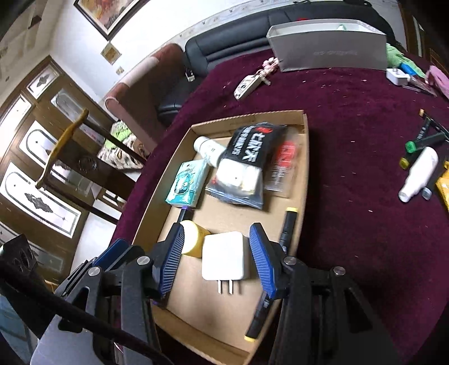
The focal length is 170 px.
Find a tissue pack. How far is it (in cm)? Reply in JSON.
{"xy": [187, 184], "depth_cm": 24.6}
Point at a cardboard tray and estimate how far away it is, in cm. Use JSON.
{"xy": [302, 196], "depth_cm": 14.7}
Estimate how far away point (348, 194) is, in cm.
15.1
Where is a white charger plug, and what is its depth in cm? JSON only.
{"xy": [224, 260], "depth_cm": 15.8}
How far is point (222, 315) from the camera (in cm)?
14.8
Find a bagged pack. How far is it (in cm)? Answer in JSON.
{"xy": [244, 160], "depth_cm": 18.7}
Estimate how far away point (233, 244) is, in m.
0.162
